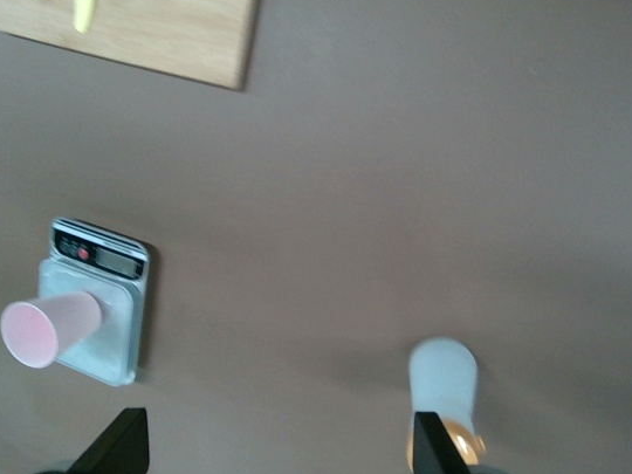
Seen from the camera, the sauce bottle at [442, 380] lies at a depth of 0.413 m.
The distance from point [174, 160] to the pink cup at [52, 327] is 0.227 m.
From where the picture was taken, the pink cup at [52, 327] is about 0.479 m away.
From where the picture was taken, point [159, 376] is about 0.605 m away.
